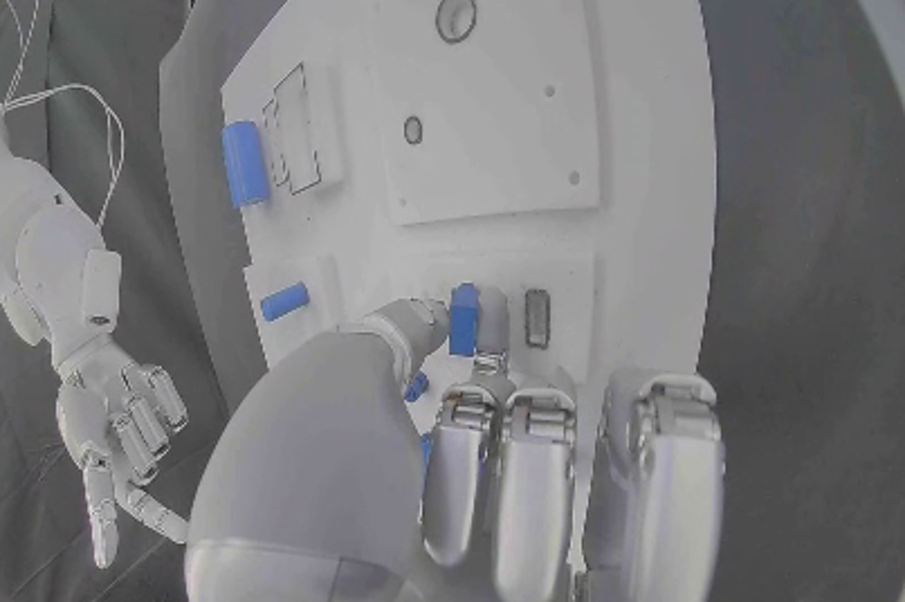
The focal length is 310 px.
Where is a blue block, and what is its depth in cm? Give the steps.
Pixel: (243, 158)
Opposite edges: (237, 122), (251, 204)
Span in the image = sqrt((251 - 237)^2 + (204 - 122)^2) = 83 px
Physical span: about 5.5 cm
Depth = focal length * physical span / span in the image = 310 * 5.5 / 83 = 20.5 cm
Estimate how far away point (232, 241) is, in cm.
33.1
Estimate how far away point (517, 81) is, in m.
0.097
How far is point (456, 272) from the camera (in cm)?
14.5
